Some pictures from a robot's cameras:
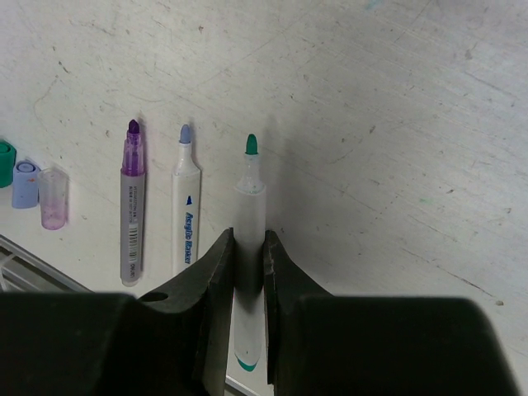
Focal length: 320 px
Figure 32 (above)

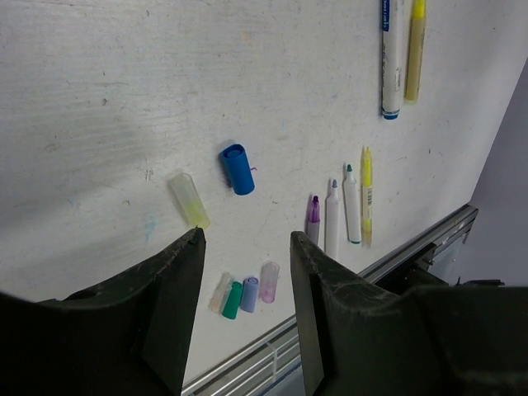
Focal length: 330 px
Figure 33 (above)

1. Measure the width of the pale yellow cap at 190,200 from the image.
1.3 cm.
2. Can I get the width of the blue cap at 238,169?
1.5 cm.
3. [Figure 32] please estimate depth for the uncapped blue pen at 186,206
14.7 cm.
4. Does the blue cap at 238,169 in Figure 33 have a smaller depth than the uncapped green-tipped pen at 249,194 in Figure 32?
No.
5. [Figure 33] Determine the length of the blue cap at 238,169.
3.3 cm.
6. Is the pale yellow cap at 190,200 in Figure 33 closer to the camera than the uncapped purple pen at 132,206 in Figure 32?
No.
